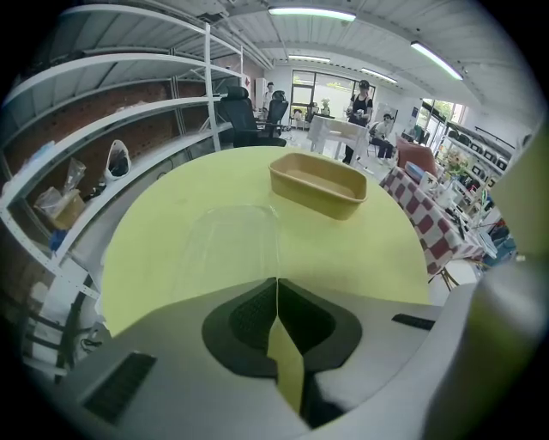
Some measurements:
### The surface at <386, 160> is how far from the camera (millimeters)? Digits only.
2905

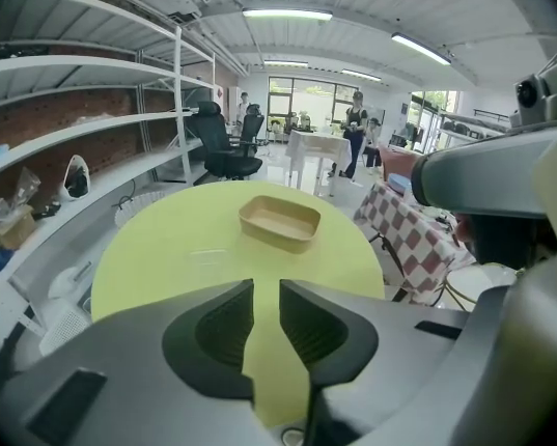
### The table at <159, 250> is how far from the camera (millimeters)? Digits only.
269

